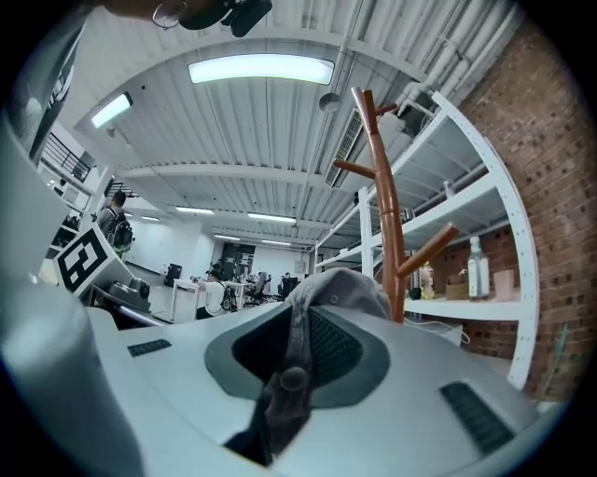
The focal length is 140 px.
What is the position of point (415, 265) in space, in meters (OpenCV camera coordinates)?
(0.145, 0.037, 0.146)

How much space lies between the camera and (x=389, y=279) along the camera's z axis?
0.171 metres

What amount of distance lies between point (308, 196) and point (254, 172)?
1.245 meters

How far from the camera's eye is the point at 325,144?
1.758 meters

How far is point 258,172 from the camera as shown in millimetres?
2197

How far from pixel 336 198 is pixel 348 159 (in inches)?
51.79

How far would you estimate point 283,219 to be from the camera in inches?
131.93

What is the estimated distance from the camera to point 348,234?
6.889 feet

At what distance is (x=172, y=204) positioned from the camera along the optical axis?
12.313 feet

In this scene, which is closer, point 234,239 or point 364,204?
point 364,204

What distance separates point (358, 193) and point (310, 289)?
143.6 cm

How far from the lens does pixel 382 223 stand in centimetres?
20.0

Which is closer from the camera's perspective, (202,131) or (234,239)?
(202,131)

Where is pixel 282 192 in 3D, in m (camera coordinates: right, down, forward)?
(-0.385, -0.958, 2.980)

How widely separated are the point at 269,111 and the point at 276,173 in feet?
3.258

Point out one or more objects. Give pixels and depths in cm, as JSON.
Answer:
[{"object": "coat stand", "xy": [386, 205], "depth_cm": 19.8}, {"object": "cap", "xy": [340, 284], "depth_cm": 11.0}]

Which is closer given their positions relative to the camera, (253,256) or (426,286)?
(426,286)

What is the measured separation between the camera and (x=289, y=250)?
4554 millimetres
